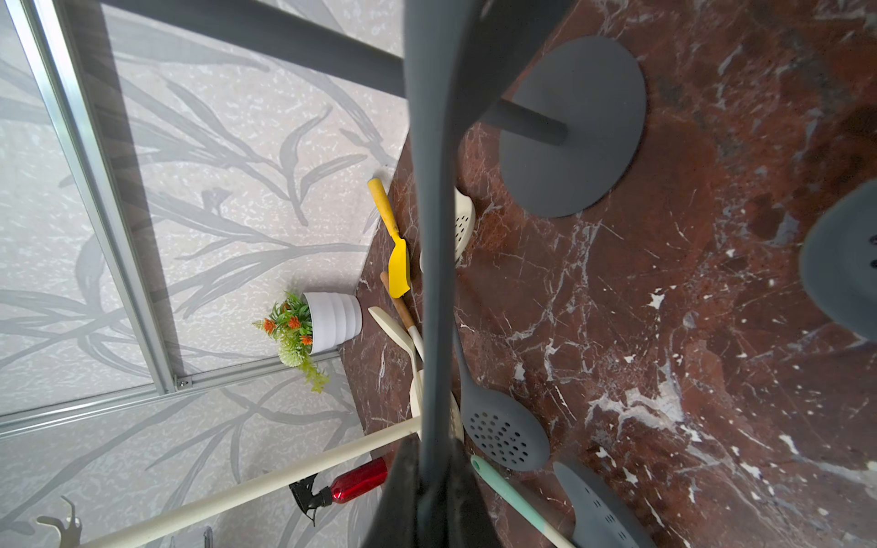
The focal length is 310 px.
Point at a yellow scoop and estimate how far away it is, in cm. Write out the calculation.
Pixel: (397, 269)
Opposite edges: (380, 181), (403, 294)
Span in the image = √((403 − 380)² + (294 − 181)²) = 115 px
True span ≈ 19.1 cm
Distance = focal length × true span / span in the image = 310 × 19.1 / 115 = 51.5 cm
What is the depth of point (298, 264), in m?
0.643
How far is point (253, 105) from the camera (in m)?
0.410
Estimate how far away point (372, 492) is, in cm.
76.5
